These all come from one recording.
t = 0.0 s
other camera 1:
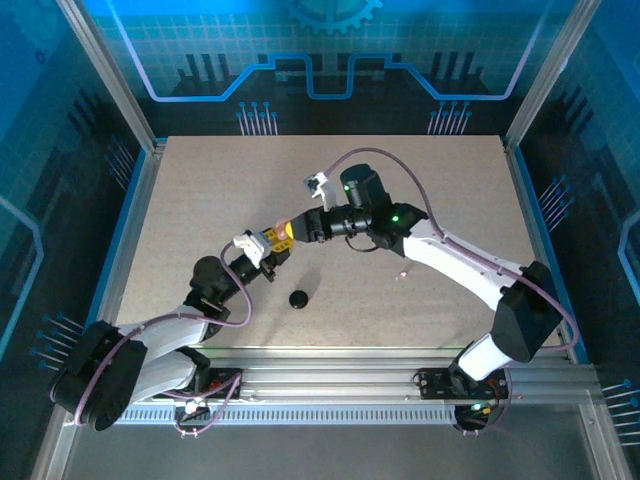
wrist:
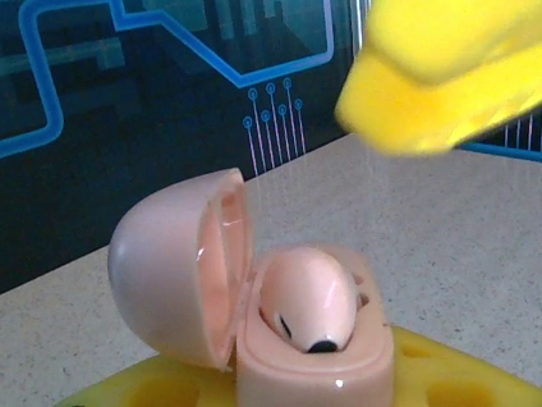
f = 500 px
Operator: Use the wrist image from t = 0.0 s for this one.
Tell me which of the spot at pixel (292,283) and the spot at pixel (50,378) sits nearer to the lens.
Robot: Should be the spot at pixel (292,283).
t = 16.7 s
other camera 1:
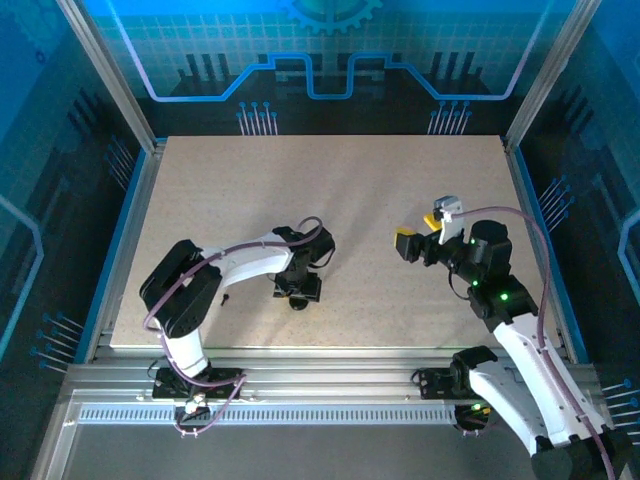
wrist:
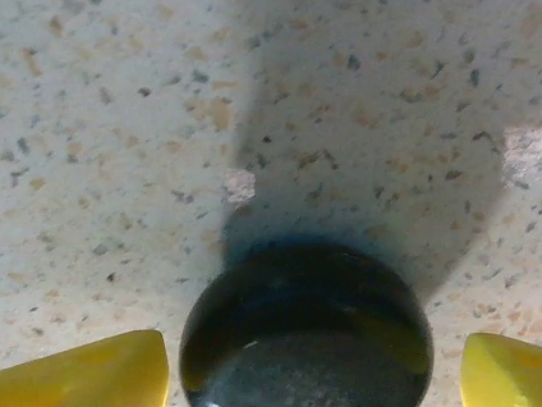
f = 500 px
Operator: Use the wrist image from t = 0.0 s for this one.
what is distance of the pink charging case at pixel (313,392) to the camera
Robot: The camera is 5.9 cm from the pink charging case at pixel (313,392).
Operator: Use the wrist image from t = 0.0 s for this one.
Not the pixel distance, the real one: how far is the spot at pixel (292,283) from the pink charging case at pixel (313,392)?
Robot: My estimate is 1.4 cm.
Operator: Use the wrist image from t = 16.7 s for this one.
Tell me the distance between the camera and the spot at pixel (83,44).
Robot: I'd say 8.3 cm.
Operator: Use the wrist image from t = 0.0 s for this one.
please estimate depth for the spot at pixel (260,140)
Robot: Somewhere near 77.3 cm.
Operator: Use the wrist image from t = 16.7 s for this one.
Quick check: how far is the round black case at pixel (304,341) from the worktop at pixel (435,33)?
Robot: Close to 5.4 cm.
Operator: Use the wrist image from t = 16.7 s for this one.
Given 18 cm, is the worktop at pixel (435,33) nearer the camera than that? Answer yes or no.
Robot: yes
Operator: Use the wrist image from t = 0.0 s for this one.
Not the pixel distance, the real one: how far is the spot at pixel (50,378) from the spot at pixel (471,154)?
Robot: The distance is about 61.7 cm.
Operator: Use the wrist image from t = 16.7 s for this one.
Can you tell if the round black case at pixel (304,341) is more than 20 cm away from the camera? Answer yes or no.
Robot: no
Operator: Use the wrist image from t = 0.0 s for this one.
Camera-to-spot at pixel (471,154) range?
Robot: It's 73.9 cm away.
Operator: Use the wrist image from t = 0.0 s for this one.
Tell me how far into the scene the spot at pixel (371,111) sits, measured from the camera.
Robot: The spot at pixel (371,111) sits about 10.0 cm away.
